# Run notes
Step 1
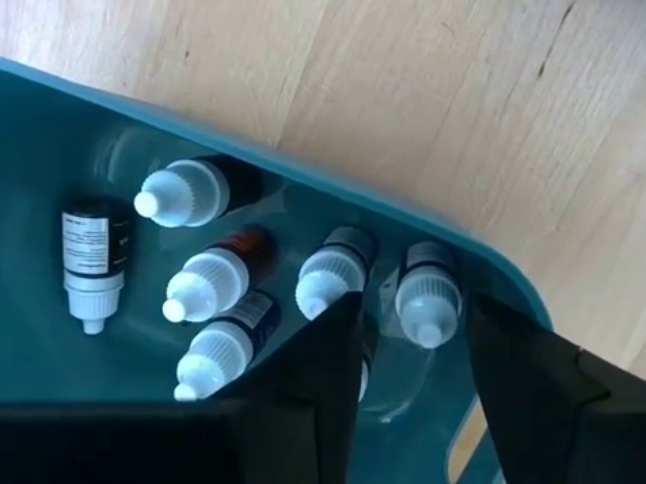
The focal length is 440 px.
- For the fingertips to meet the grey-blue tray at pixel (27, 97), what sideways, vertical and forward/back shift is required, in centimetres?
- left 9.8cm, up 5.0cm, forward 1.8cm
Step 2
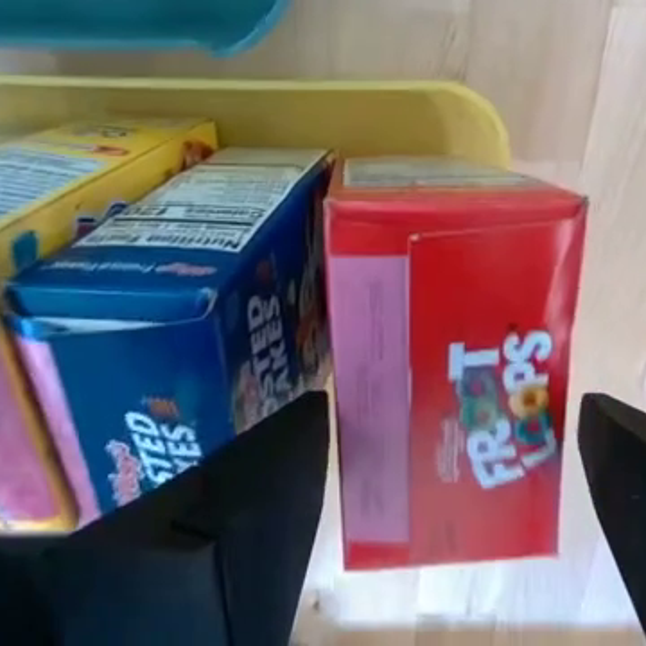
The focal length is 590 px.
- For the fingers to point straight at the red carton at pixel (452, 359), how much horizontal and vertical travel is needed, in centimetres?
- left 0.2cm, up 1.3cm
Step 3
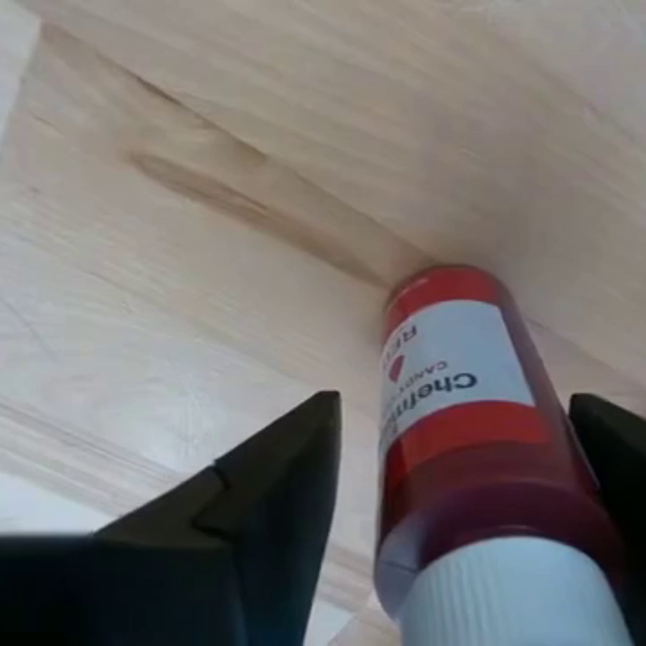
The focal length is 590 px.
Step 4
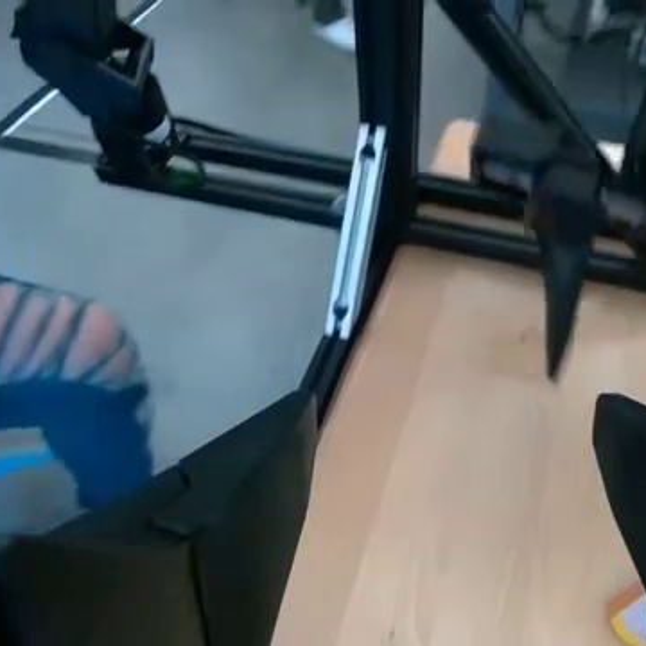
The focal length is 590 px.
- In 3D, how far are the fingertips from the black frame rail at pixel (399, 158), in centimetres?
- 35.3cm
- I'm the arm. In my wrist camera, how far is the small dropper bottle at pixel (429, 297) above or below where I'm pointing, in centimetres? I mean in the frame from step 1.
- up 0.6cm
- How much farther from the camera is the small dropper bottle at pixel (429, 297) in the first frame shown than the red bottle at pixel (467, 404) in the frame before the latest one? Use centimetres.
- 2.1cm
